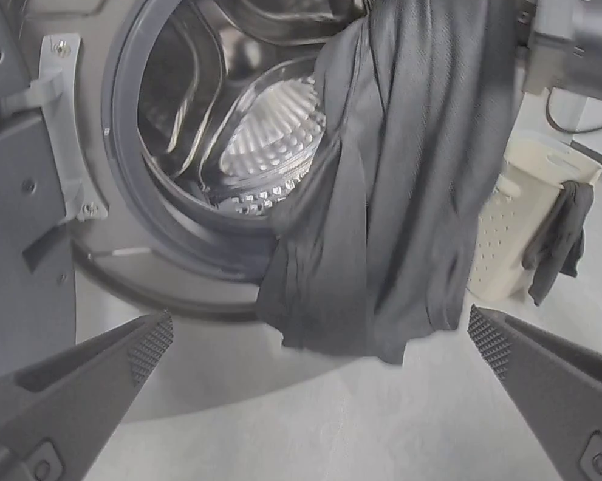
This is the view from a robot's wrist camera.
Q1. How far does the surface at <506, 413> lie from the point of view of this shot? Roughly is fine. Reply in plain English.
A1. Roughly 53 cm.

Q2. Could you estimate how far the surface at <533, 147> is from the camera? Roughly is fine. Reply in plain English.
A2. Maybe 79 cm.

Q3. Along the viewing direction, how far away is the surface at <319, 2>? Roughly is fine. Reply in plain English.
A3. Estimated at 43 cm.

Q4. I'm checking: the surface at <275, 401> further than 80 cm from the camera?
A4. no

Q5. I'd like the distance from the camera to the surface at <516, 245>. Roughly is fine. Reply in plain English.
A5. 61 cm, roughly.

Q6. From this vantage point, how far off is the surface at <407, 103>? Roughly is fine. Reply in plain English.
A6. 16 cm or so.

